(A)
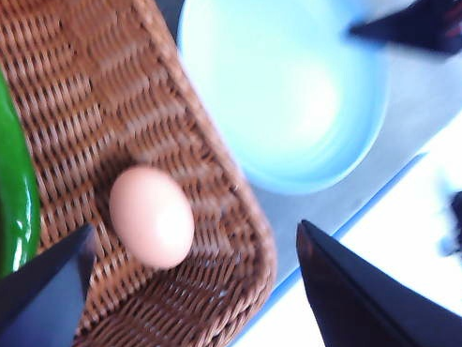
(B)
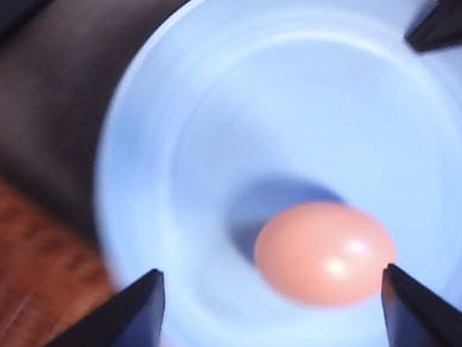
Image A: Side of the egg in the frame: left.
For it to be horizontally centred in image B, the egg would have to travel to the left.
